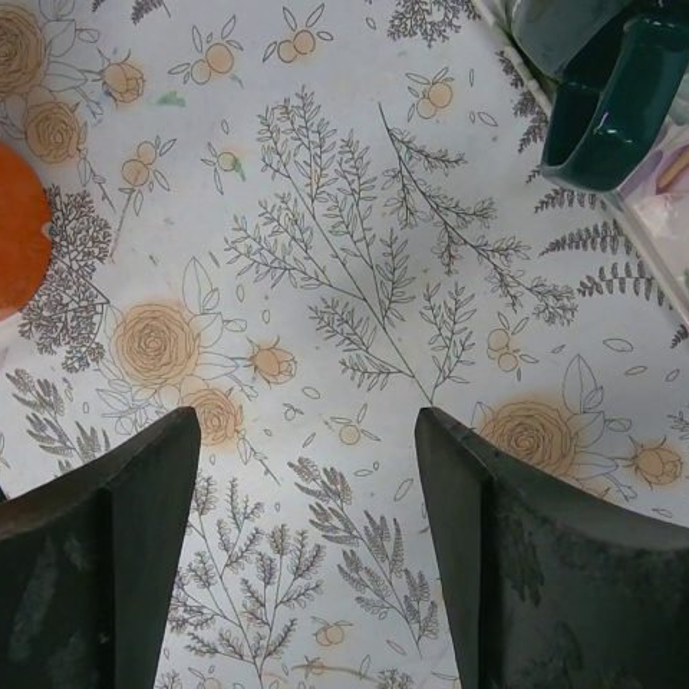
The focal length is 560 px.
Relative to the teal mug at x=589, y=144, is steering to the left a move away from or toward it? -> away from
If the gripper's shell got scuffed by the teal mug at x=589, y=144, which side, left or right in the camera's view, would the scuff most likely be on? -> right
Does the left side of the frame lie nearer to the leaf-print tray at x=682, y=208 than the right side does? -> no
